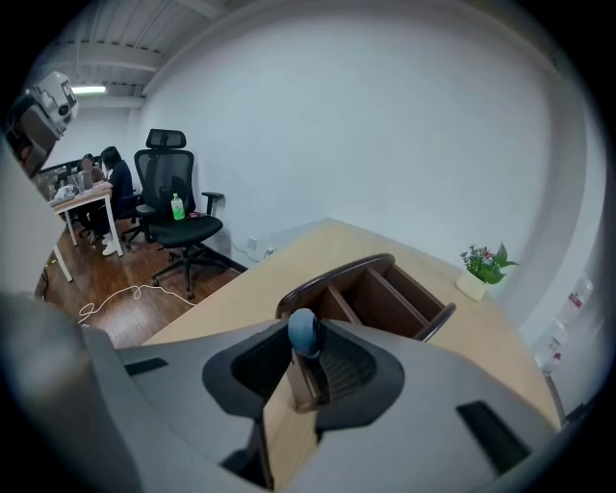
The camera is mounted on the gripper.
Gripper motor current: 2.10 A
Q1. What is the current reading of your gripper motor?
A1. 2.10 A

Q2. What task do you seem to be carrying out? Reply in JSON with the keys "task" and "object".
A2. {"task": "handling a small item at the desk organizer", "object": "small blue rounded object"}

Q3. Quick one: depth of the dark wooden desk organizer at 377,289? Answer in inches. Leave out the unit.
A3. 5.5

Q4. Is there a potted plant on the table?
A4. Yes, there is.

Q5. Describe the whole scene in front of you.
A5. You are looking through a wide-angle camera at a light wood table in a white-walled office, with your gripper around a small blue object near a dark brown divided organizer. A small potted plant sits towards the right of the table. In the background on the left are a black mesh office chair with a green bottle on it and people sitting at a desk.

